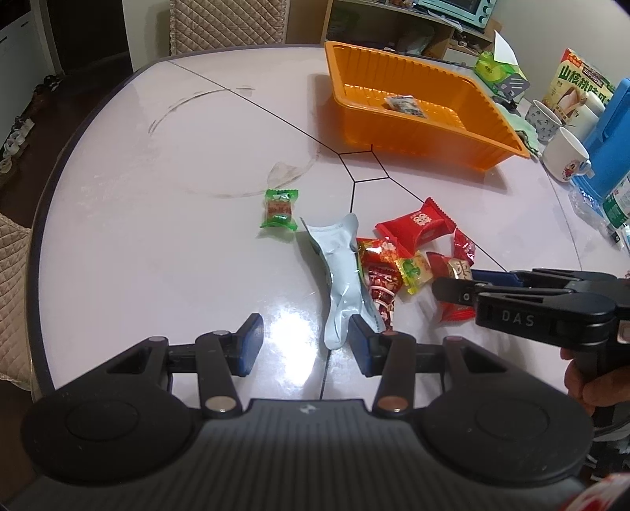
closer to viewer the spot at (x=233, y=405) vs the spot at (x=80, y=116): the spot at (x=233, y=405)
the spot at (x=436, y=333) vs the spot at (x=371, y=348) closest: the spot at (x=371, y=348)
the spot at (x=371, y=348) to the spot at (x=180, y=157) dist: 28.7 cm
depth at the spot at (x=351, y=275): 21.8 cm
